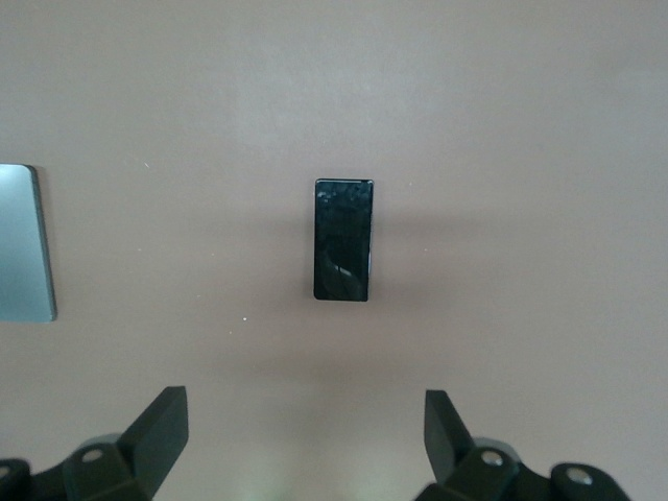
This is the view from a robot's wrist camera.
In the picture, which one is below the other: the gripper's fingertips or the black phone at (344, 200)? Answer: The gripper's fingertips
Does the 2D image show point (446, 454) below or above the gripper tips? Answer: Below
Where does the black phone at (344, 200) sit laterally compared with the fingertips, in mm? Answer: Right 24 millimetres
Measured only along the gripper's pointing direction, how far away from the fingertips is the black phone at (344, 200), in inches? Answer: Around 13.7 inches
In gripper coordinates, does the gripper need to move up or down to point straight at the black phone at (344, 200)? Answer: Up
